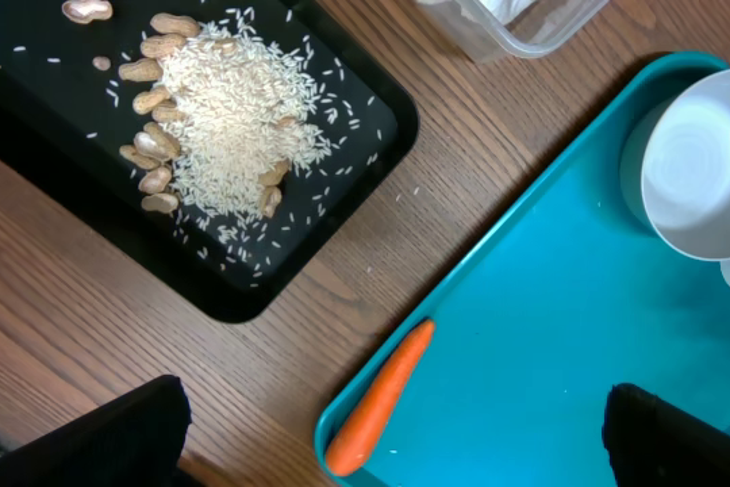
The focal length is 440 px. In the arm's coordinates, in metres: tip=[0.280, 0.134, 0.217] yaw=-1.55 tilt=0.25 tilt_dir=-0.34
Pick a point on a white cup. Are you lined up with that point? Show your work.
White cup: pixel (727, 168)
Going straight down, the gripper lands at: (367, 222)
Gap right in the image: about 0.261 m
Gap up in the image: about 0.042 m
Image right, in the arm's axes = (cos(yaw), sin(yaw)) = (cos(-1.55), sin(-1.55)) = (0.021, -1.000)
Image up, in the arm's axes = (-sin(yaw), cos(yaw)) = (1.000, 0.021)
Move = gap right * image right + gap up * image up = 0.261 * (0.021, -1.000) + 0.042 * (1.000, 0.021) = (0.047, -0.260) m
New position = tip + move = (0.280, 0.134) + (0.047, -0.260) = (0.327, -0.126) m
Length of the move = sqrt(0.047^2 + (-0.260)^2) = 0.264 m
Lined up (within 0.02 m)? 0.264 >= 0.02, so no
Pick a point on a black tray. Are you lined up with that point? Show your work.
Black tray: pixel (39, 100)
Going straight down, the gripper lands at: (367, 222)
Gap right in the image: about -0.208 m
Gap up in the image: about 0.080 m
Image right, in the arm's axes = (cos(yaw), sin(yaw)) = (cos(-1.55), sin(-1.55)) = (0.021, -1.000)
Image up, in the arm's axes = (-sin(yaw), cos(yaw)) = (1.000, 0.021)
Move = gap right * image right + gap up * image up = -0.208 * (0.021, -1.000) + 0.080 * (1.000, 0.021) = (0.076, 0.210) m
New position = tip + move = (0.280, 0.134) + (0.076, 0.210) = (0.356, 0.344) m
Length of the move = sqrt(0.076^2 + 0.210^2) = 0.223 m
Lined up (within 0.02 m)? 0.223 >= 0.02, so no
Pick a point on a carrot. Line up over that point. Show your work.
Carrot: pixel (352, 445)
Going straight down, the gripper lands at: (367, 222)
Gap right in the image: about -0.013 m
Gap up in the image: about -0.160 m
Image right, in the arm's axes = (cos(yaw), sin(yaw)) = (cos(-1.55), sin(-1.55)) = (0.021, -1.000)
Image up, in the arm's axes = (-sin(yaw), cos(yaw)) = (1.000, 0.021)
Move = gap right * image right + gap up * image up = -0.013 * (0.021, -1.000) + (-0.160) * (1.000, 0.021) = (-0.160, 0.010) m
New position = tip + move = (0.280, 0.134) + (-0.160, 0.010) = (0.120, 0.144) m
Length of the move = sqrt((-0.160)^2 + 0.010^2) = 0.160 m
Already lined up (within 0.02 m)? 0.160 >= 0.02, so no
